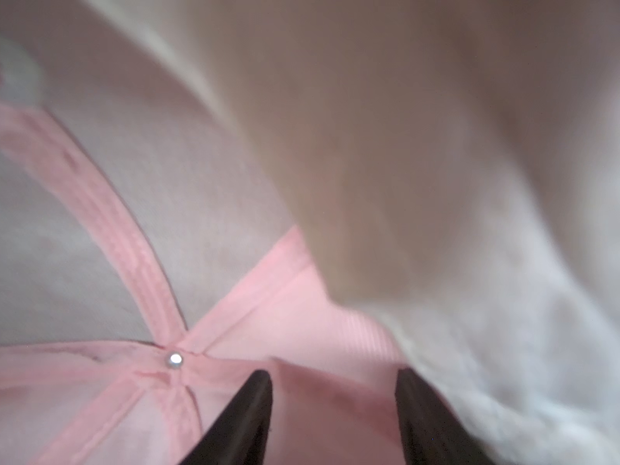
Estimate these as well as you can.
[request] Depth to pixel (262, 442), please. [mm] No need to be exact.
[reply] 88
[request] Please compare pixel (112, 187) and pixel (154, 432) and say which is nearer to the camera.
[reply] pixel (112, 187)
[request] Let me know the depth of pixel (129, 380). [mm] No need to be exact.
[reply] 121
[request] Can you measure pixel (129, 380) to pixel (154, 432), in mm? No need to be exact.
[reply] 25
